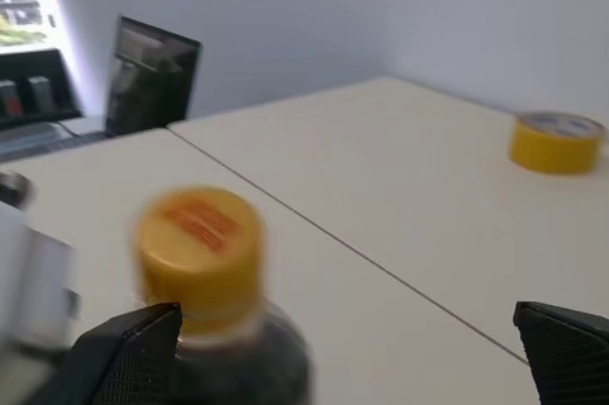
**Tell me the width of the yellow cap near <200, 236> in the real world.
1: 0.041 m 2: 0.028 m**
2

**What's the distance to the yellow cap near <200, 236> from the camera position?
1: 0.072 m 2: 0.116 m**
2

